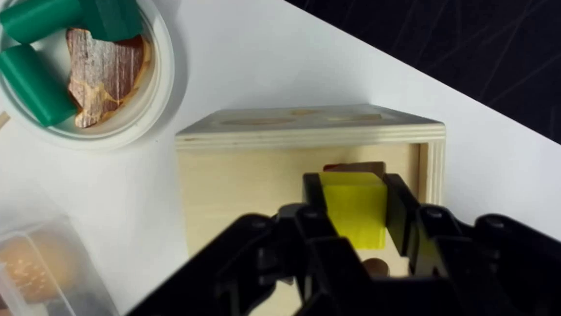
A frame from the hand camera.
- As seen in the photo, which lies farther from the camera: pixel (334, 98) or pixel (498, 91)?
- pixel (498, 91)
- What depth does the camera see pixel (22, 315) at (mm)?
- 232 mm
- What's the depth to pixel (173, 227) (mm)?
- 343 mm
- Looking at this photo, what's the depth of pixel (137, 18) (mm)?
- 277 mm
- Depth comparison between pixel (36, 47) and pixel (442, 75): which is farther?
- pixel (442, 75)
